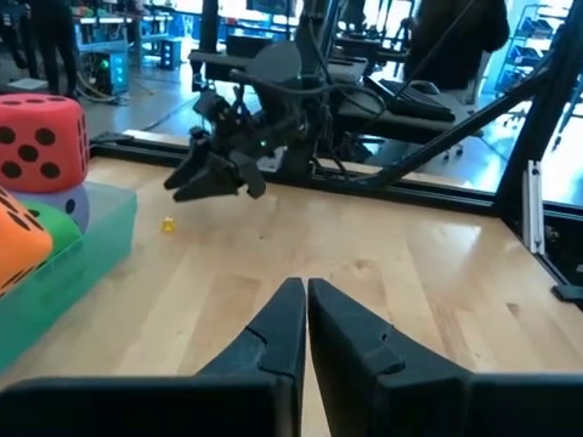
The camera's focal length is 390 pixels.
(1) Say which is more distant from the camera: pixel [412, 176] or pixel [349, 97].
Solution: pixel [349, 97]
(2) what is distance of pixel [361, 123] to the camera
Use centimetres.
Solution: 104.1
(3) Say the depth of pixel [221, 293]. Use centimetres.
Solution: 41.1
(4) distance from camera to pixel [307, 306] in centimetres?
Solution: 9.7
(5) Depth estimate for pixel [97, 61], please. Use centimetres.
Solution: 388.2
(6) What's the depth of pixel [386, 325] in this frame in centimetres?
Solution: 7.7
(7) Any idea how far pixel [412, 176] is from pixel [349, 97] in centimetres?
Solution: 43.9
